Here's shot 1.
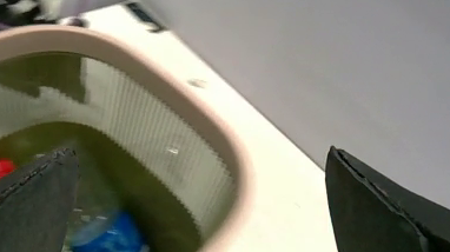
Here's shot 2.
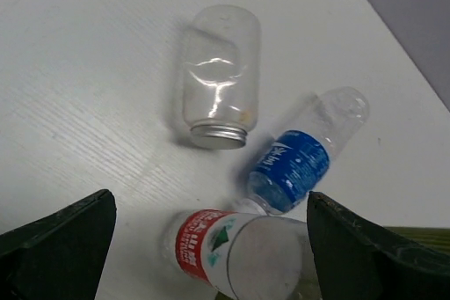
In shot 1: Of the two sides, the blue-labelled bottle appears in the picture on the left.
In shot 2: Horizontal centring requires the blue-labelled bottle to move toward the left.
